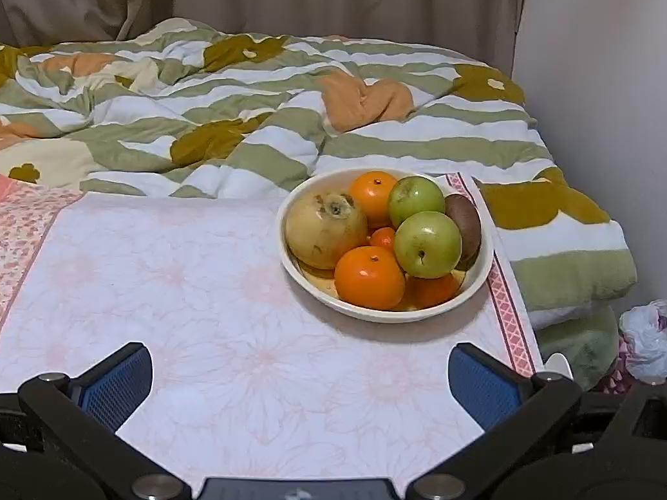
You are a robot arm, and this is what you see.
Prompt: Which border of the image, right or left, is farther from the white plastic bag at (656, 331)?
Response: left

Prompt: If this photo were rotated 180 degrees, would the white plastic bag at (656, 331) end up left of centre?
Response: yes

